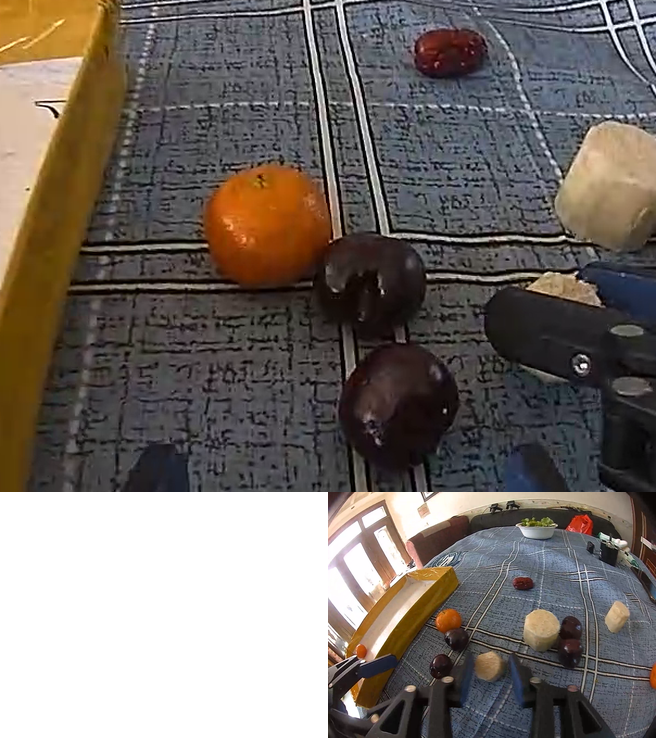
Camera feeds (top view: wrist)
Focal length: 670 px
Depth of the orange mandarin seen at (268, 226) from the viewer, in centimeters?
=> 17.5
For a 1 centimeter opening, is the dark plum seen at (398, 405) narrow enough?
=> nope
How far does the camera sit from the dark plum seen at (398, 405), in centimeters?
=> 15.0
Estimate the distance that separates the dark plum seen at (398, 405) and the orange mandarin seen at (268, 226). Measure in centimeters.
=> 5.9
